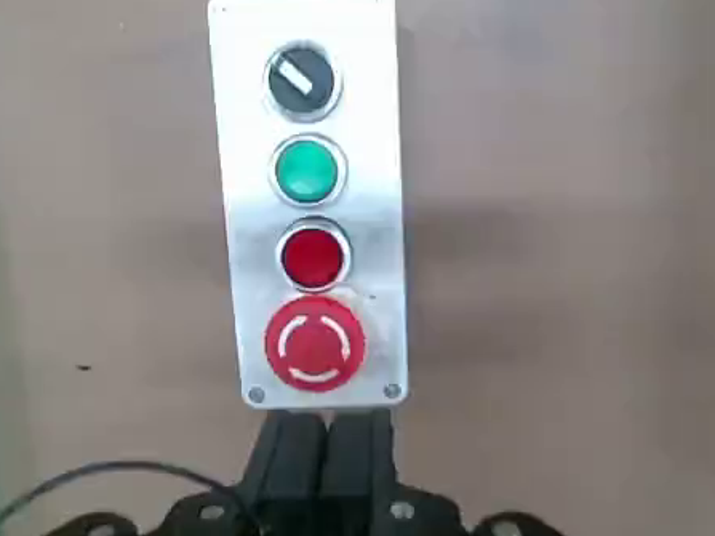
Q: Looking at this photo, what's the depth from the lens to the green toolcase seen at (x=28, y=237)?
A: I don't see the green toolcase anywhere in the frame.
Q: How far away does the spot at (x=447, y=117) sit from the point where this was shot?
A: Roughly 0.301 m from the viewpoint.
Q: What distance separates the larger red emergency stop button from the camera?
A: That's 0.237 m.
